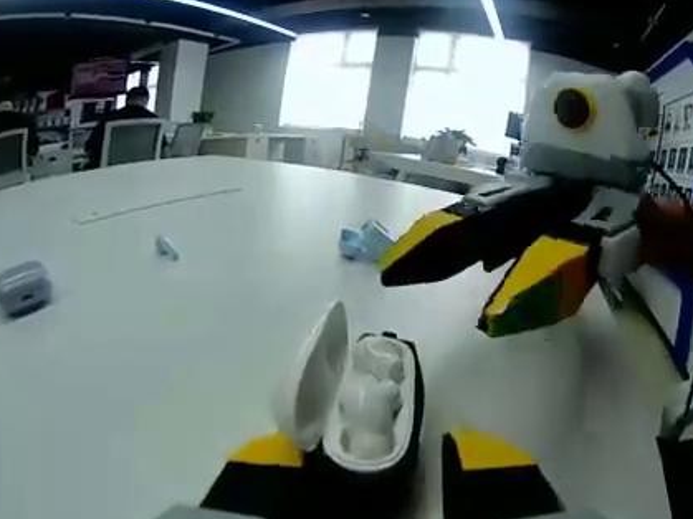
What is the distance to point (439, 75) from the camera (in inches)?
168.64

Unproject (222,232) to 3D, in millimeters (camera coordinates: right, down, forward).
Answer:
(-134, -29, 358)

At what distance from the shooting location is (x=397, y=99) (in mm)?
4594

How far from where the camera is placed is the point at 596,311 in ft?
0.868

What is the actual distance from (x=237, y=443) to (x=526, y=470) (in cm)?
10.5

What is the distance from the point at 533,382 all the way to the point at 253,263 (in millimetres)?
230

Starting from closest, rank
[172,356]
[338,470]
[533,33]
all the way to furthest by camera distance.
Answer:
[338,470]
[172,356]
[533,33]

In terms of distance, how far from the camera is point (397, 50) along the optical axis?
4409 millimetres

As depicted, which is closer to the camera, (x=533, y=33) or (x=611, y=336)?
(x=611, y=336)

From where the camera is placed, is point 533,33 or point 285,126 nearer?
point 533,33

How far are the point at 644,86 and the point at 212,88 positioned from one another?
23.844 feet

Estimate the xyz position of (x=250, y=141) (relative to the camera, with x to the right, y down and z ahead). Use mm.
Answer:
(-1138, -1373, 3809)

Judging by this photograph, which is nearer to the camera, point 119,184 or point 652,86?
point 652,86

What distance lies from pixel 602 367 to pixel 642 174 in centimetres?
13.0

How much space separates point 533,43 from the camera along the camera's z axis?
11.657 ft

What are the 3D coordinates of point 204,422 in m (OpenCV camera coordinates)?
(-0.061, 0.067, 0.127)

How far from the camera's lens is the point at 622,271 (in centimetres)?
11.8

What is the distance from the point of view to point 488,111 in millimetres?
4106

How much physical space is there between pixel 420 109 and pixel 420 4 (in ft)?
5.080

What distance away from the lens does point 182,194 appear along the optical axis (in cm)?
51.4

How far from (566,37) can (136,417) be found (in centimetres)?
508.2

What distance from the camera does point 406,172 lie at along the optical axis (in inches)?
88.11

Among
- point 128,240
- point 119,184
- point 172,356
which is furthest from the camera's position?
point 119,184
